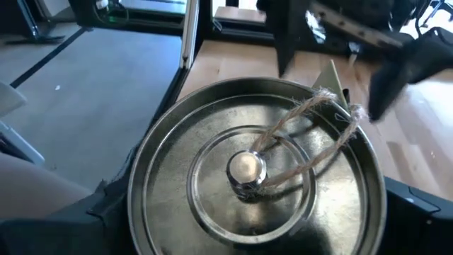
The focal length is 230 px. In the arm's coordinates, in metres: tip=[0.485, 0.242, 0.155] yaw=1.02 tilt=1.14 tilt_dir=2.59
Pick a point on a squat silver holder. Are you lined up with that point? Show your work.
Squat silver holder: at (247, 170)
Spot straight below the gripper: (253, 166)
Gap right in the picture ≈ -0.005 m
Gap up in the picture ≈ -0.023 m
Picture right, in the arm's axes = (cos(yaw), sin(yaw)) = (cos(1.02), sin(1.02)) = (0.523, 0.852)
Picture up, in the arm's axes = (-sin(yaw), cos(yaw)) = (-0.852, 0.523)
Move = gap right × picture right + gap up × picture up = -0.005 × (0.523, 0.852) + (-0.023) × (-0.852, 0.523) = (0.017, -0.016) m
Target = tip + move = (0.485, 0.242) + (0.017, -0.016) = (0.502, 0.226) m
Length of the move = √(0.017² + (-0.016)²) = 0.023 m
Lined up (within 0.02 m)? 0.023 ≥ 0.02, so no
